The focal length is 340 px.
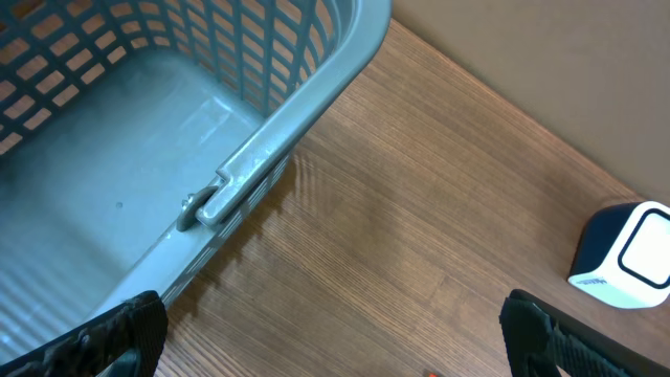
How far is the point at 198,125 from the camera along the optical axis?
1.322 ft

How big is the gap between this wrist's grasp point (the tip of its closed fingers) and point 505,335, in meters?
0.049

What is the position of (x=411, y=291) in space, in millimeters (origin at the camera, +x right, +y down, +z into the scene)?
(94, 127, 421)

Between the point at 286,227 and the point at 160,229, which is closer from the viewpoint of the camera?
the point at 160,229

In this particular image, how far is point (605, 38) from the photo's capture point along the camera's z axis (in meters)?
0.370

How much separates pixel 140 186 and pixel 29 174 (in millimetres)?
112

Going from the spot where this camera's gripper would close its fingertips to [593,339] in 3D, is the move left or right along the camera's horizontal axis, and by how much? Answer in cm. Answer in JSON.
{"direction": "right", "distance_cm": 5.1}

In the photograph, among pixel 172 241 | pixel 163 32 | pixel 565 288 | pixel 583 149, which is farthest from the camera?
pixel 583 149

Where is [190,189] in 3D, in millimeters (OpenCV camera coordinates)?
(-166, -1, 384)

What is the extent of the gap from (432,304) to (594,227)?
0.831 feet

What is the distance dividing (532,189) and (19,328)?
62.4 centimetres

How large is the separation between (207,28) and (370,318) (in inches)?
14.26

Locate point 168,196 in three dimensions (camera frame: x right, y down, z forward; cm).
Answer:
(-18.8, 0.8, 37.8)

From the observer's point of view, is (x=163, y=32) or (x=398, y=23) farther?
(x=398, y=23)

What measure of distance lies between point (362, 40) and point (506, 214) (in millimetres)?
390

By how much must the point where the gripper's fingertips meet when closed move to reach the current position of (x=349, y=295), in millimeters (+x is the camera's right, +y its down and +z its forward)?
(16, 94, 313)

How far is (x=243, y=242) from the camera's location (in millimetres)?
406

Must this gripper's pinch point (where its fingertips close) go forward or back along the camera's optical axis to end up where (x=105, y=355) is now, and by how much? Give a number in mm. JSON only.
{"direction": "back", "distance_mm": 24}

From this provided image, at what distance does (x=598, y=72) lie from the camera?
405 millimetres

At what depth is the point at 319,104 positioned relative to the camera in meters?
0.150

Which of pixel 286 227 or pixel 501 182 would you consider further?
pixel 501 182

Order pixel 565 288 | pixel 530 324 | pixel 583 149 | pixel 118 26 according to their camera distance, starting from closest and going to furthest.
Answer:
pixel 530 324
pixel 118 26
pixel 565 288
pixel 583 149

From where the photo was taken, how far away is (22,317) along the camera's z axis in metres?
0.328

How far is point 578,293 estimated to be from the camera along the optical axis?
45.5 cm

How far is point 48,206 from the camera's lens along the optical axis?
355 mm

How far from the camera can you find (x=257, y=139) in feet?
0.452

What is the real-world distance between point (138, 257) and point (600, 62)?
0.565 meters
